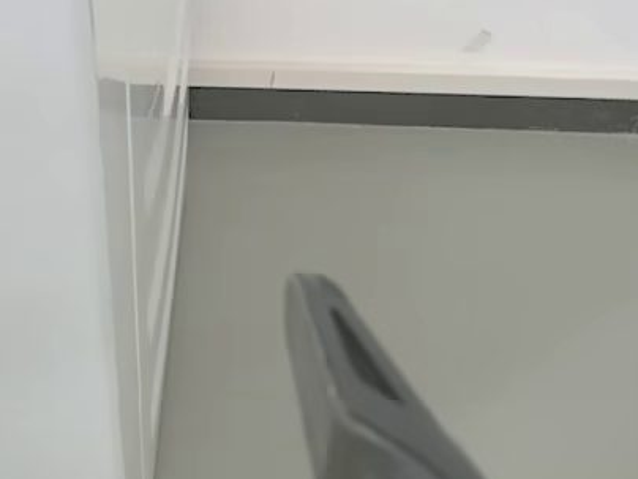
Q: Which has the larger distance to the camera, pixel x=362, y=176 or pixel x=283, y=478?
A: I think pixel x=362, y=176.
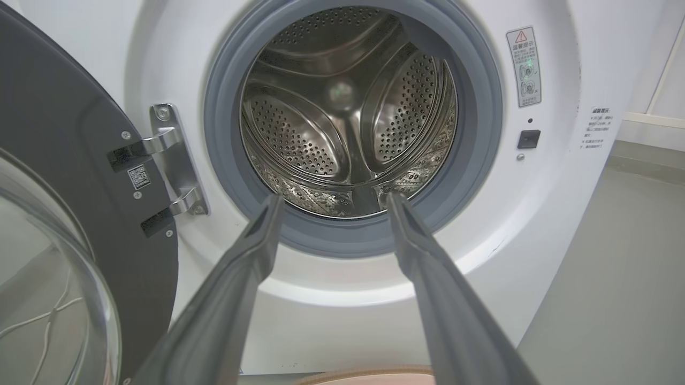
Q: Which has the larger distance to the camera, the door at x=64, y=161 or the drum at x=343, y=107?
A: I think the drum.
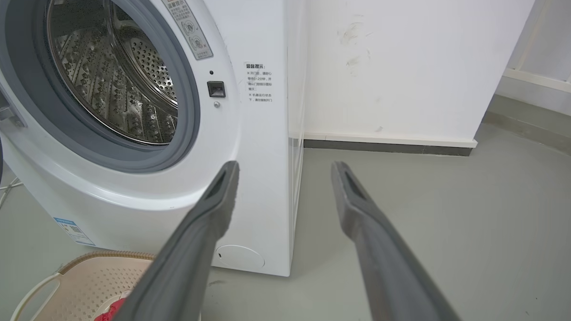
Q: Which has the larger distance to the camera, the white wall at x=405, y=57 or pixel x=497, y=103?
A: I think pixel x=497, y=103.
